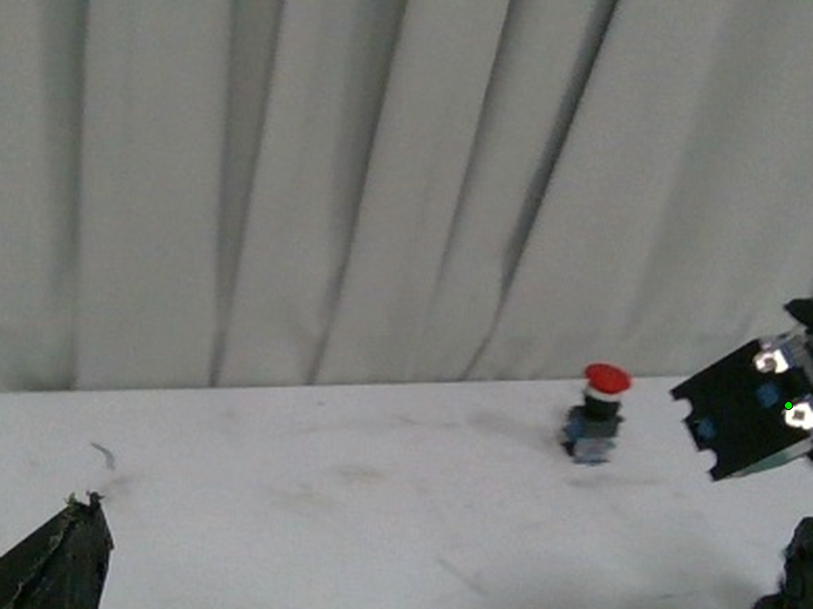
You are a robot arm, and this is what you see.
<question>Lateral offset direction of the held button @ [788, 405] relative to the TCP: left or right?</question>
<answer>right</answer>
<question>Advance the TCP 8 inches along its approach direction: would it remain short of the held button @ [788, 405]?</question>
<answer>no</answer>
